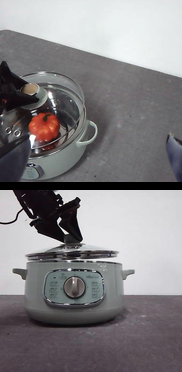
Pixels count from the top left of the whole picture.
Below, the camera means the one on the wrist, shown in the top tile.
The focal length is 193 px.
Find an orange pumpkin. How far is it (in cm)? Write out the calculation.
Pixel: (43, 127)
Opposite edges: (37, 115), (52, 140)
Span in pixels = sqrt((52 - 37)**2 + (140 - 115)**2) = 29 px
Real span ~ 7.8 cm
Depth = focal length * real span / span in pixels = 193 * 7.8 / 29 = 51.9 cm
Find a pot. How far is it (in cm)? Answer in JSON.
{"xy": [61, 160], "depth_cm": 45.3}
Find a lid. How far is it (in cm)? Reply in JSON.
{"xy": [57, 103], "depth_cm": 57.4}
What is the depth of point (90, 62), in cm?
86.8
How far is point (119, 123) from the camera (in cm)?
65.0
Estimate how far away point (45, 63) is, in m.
0.85
